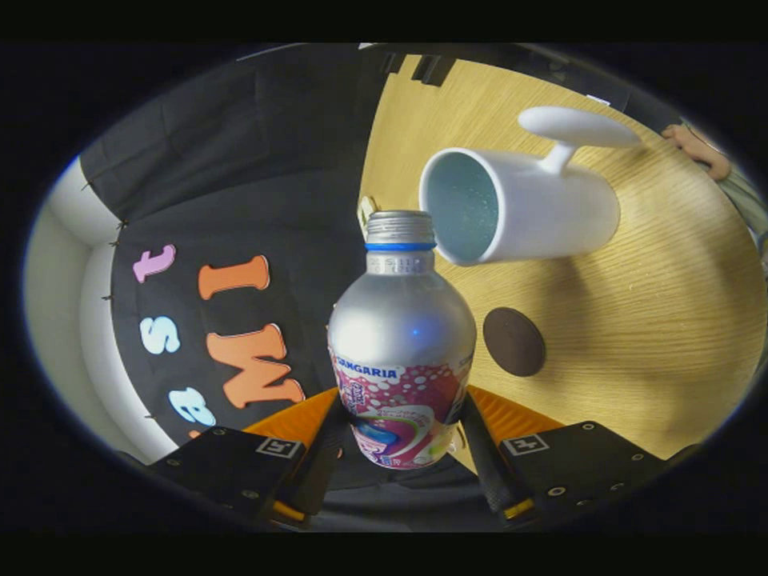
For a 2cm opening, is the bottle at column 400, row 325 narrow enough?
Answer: no
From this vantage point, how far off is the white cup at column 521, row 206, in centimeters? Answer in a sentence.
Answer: Looking through the camera, the white cup at column 521, row 206 is about 8.1cm away.
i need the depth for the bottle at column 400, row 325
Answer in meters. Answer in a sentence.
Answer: The distance from the camera to the bottle at column 400, row 325 is 0.090m.
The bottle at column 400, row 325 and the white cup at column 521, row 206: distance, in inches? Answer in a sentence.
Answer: The segment joining the bottle at column 400, row 325 and the white cup at column 521, row 206 has a length of 2.6in.
